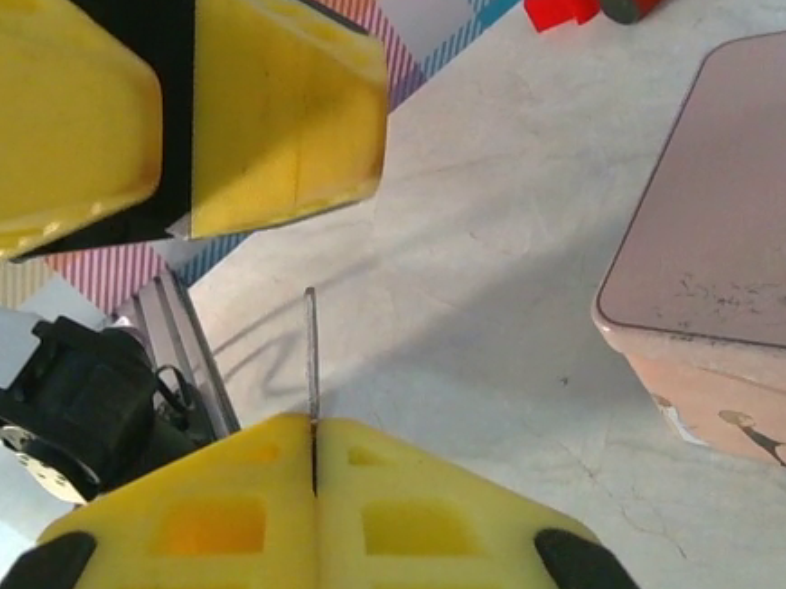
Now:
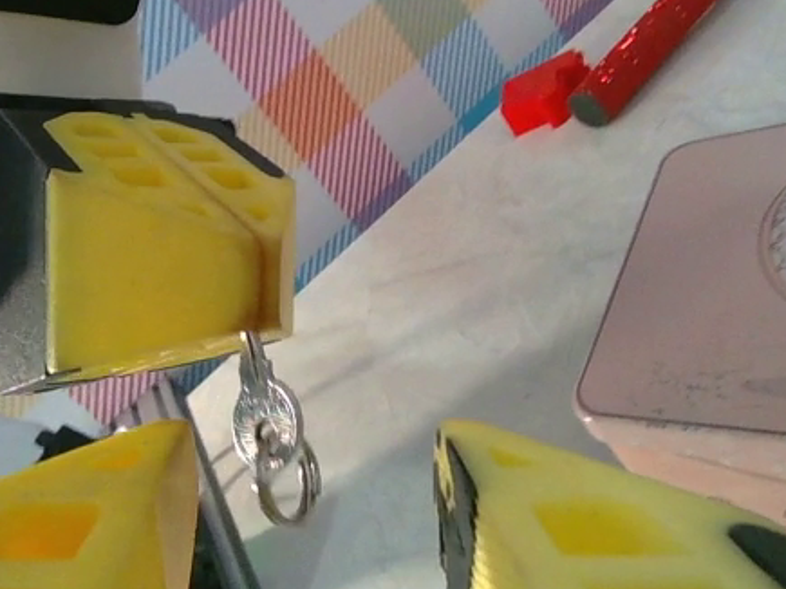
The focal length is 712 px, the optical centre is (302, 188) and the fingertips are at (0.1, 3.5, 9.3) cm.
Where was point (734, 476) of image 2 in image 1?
[759, 392]
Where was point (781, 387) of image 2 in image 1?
out of view
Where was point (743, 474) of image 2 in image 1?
[769, 391]
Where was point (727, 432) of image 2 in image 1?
[758, 349]
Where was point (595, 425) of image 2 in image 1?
[613, 335]
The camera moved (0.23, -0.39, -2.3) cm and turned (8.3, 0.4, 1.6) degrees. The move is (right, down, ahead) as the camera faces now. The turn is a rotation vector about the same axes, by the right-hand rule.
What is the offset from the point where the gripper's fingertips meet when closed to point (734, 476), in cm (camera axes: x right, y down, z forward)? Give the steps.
Same point in image 1: (759, 392)
Lens distortion: small
Without the rotation = (759, 392) rotated by (-8.3, -0.4, -1.6) degrees = (783, 494)
Shift in x = 783 - 734 = 49 px
Pixels from centre = 783 - 302 = 481 px
Depth = (focal length · move right - pixels from centre · move ahead) / shift = (712 · 0.23 - 481 · (-2.3)) / 49 = (163.76 - (-1106.3)) / 49 = 1270.06 / 49 = 25.9 cm
Right of the camera ≈ 15.9 cm
Down from the camera ≈ 10.6 cm
Offset = (right, down, depth) - fingertips = (15.9, 10.6, 25.9) - (0.1, 3.5, 9.3) = (15.8, 7.1, 16.6) cm
Between the fingers? no
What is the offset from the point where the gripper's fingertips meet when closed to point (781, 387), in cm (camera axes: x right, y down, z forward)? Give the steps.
Same point in image 1: out of view, so can't triangulate
Depth by eye ≈ 24.5 cm
Right of the camera ≈ 16.7 cm
Down from the camera ≈ 6.9 cm
Offset = (right, down, depth) - fingertips = (16.7, 6.9, 24.5) - (0.1, 3.5, 9.3) = (16.6, 3.4, 15.2) cm
Between the fingers? no
